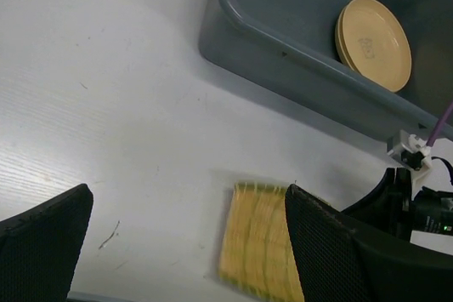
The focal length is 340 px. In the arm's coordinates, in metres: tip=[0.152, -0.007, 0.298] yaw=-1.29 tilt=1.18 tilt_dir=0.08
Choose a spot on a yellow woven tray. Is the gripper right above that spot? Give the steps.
Yellow woven tray: pixel (257, 258)
Spot straight below the gripper: (92, 218)
Offset right in the picture ~ 0.219 m
Offset up in the picture ~ -0.049 m
Picture right, in the arm's axes = (cos(yaw), sin(yaw)) = (cos(-1.29), sin(-1.29)) = (0.277, -0.961)
Picture up, in the arm's axes = (-sin(yaw), cos(yaw)) = (0.961, 0.277)
Move = offset right * picture right + offset up * picture up = 0.219 * (0.277, -0.961) + (-0.049) * (0.961, 0.277) = (0.014, -0.224) m
New position = tip + move = (0.152, -0.007) + (0.014, -0.224) = (0.166, -0.231) m
Length of the move = sqrt(0.014**2 + (-0.224)**2) = 0.224 m
Lined up (within 0.02 m)? 0.224 >= 0.02, so no
